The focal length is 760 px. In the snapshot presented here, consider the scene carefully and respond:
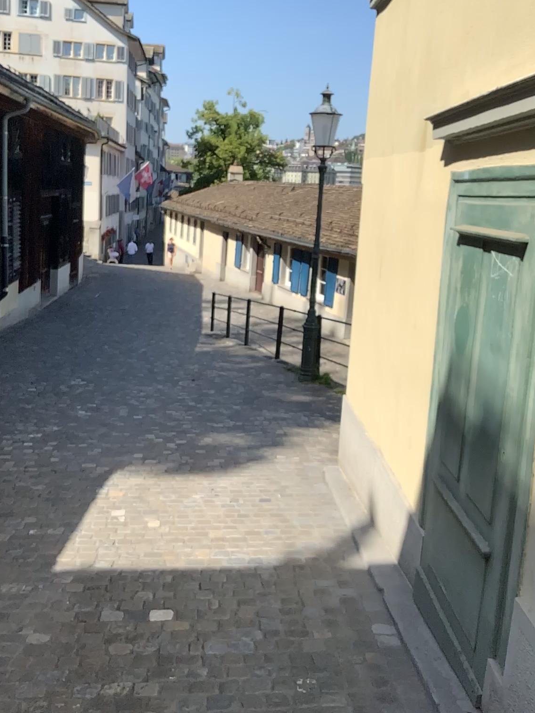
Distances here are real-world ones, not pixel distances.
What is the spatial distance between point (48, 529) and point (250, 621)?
61.9 inches

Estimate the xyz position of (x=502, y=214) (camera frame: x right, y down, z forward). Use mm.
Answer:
(822, -498, 2634)

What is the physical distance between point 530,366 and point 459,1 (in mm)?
1939

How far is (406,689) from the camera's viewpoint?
112 inches

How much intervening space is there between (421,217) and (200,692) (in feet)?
8.10

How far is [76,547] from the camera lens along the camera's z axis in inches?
166

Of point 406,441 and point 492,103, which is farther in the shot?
point 406,441

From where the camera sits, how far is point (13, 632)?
3231 mm

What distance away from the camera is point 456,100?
127 inches

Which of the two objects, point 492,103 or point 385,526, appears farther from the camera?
point 385,526

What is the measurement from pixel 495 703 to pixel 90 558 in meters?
2.30

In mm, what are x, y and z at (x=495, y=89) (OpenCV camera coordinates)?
(812, -949, 2662)

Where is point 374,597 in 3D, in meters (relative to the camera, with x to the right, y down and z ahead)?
(0.51, 1.14, 3.67)

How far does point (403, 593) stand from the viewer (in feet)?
12.1

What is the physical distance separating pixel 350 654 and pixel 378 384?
6.25 feet

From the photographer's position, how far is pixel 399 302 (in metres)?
4.34

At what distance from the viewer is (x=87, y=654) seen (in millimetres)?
3050

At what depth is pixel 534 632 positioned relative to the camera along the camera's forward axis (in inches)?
88.3

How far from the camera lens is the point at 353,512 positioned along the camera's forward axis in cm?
485

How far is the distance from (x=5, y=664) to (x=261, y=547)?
1.66 meters
